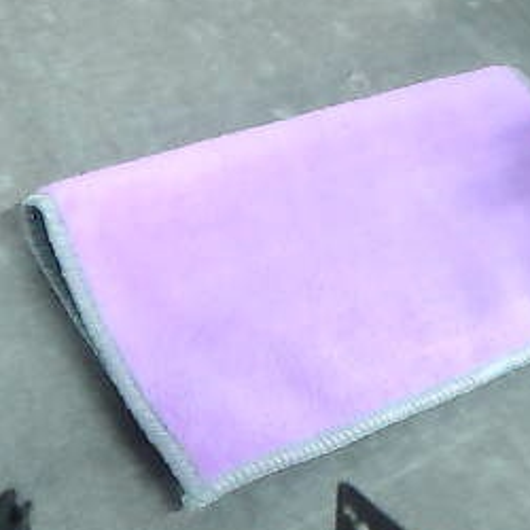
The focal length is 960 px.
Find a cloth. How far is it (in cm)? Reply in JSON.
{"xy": [289, 285], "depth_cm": 35.0}
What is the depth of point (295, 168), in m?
0.378
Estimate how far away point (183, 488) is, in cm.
30.1
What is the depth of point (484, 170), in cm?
41.0
